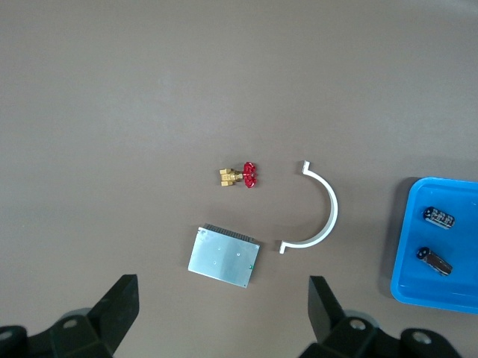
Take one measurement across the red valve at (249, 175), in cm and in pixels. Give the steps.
True span ≈ 5.0 cm
Edges: (248, 162), (250, 187)
Span in pixels = √((250 − 248)² + (187 − 162)²) = 25 px
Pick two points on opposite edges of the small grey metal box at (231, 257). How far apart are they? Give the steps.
True span ≈ 12.7 cm
Edges: (194, 246), (254, 264)
Span in pixels = √((254 − 194)² + (264 − 246)²) = 63 px
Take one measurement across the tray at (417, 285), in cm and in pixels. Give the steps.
True span ≈ 26.1 cm
Edges: (433, 306), (450, 179)
Span in pixels = √((450 − 433)² + (306 − 179)²) = 128 px
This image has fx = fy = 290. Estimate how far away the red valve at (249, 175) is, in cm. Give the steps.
Distance from the camera = focal length × true span / span in pixels = 290 × 5.0 / 25 = 58.0 cm
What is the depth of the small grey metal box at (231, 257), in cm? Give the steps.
Distance from the camera = focal length × true span / span in pixels = 290 × 12.7 / 63 = 58.5 cm
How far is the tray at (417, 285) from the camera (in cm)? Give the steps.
Distance from the camera = focal length × true span / span in pixels = 290 × 26.1 / 128 = 59.1 cm
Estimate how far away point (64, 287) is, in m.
0.67
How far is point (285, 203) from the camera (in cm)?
60.9
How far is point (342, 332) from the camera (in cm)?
10.1
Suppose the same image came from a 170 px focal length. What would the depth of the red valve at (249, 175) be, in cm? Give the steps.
Distance from the camera = focal length × true span / span in pixels = 170 × 5.0 / 25 = 34.0 cm
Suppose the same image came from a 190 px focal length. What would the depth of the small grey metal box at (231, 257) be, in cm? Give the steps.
Distance from the camera = focal length × true span / span in pixels = 190 × 12.7 / 63 = 38.3 cm
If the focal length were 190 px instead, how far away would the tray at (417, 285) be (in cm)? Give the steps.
Distance from the camera = focal length × true span / span in pixels = 190 × 26.1 / 128 = 38.7 cm
